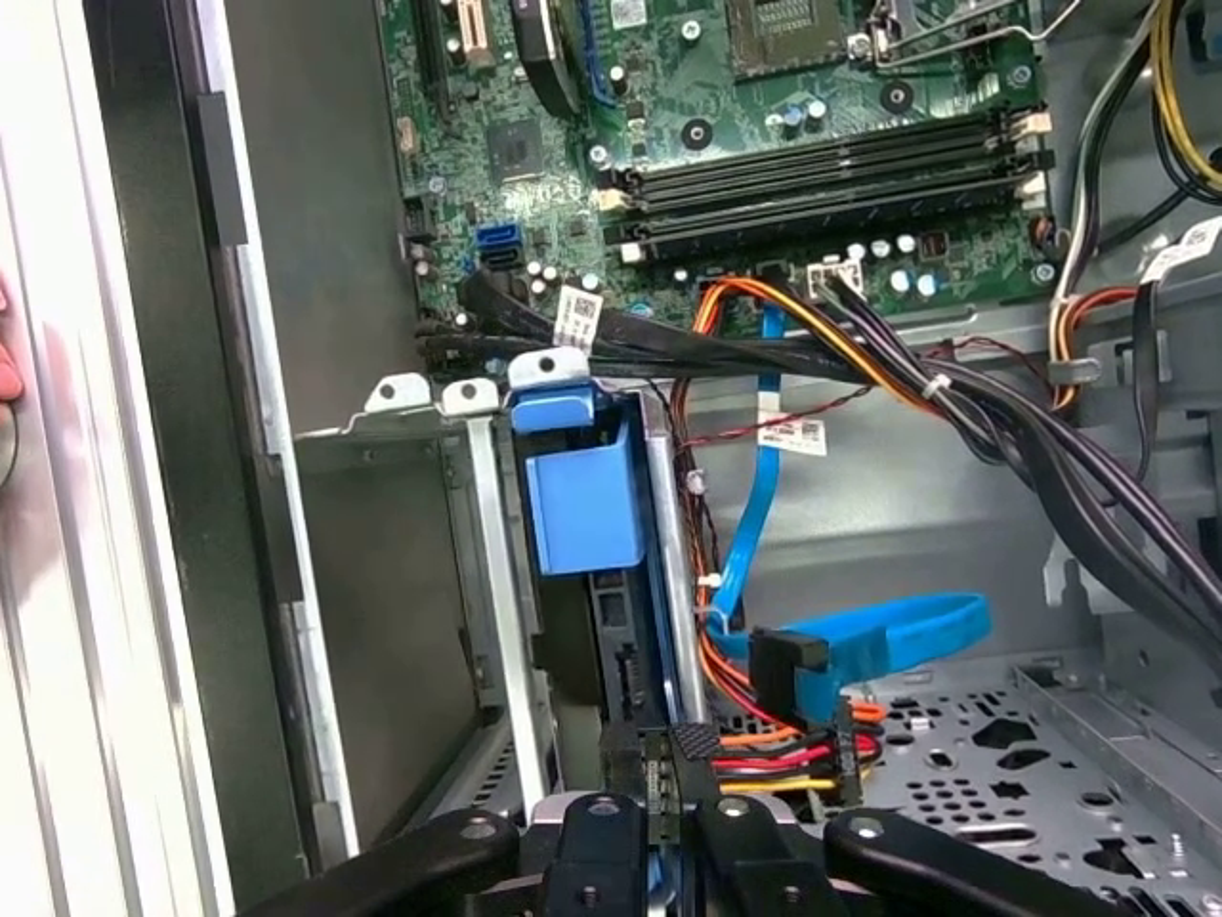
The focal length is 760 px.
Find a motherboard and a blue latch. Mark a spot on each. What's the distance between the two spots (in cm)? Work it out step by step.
Motherboard: pixel (631, 151), depth ≈ 29.8 cm
Blue latch: pixel (888, 639), depth ≈ 18.7 cm
Difference across the image ≈ 17.7 cm
Depth difference = 29.8 - 18.7 = 11.1 cm
Straight-line distance = sqrt(difference across the image^2 + depth difference^2) = sqrt(17.7^2 + 11.1^2) = 20.9 cm
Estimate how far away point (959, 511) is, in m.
0.307
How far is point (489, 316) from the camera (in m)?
0.255
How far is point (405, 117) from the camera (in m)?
0.306
